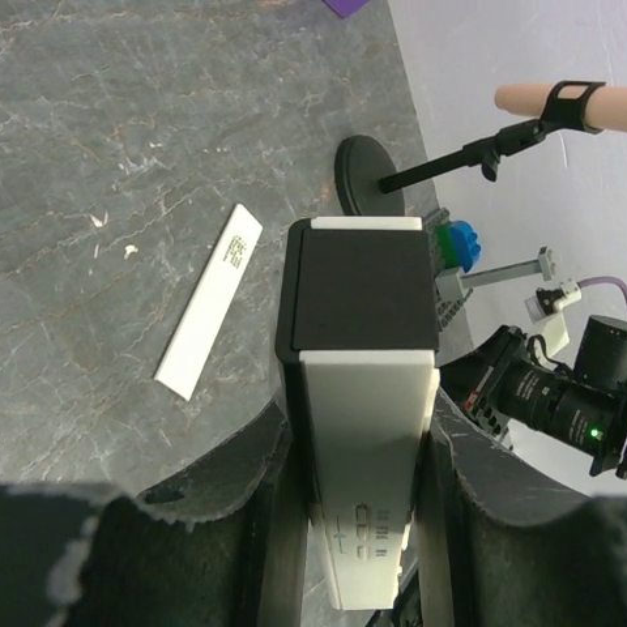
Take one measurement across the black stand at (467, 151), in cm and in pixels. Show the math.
Physical size: about 22.9 cm
Opposite edges: (335, 186), (583, 122)
Apparent size = sqrt((583 - 335)^2 + (186 - 122)^2) = 256 px
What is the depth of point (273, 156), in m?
0.473
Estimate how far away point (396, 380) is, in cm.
8.2
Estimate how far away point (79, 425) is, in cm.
29.5
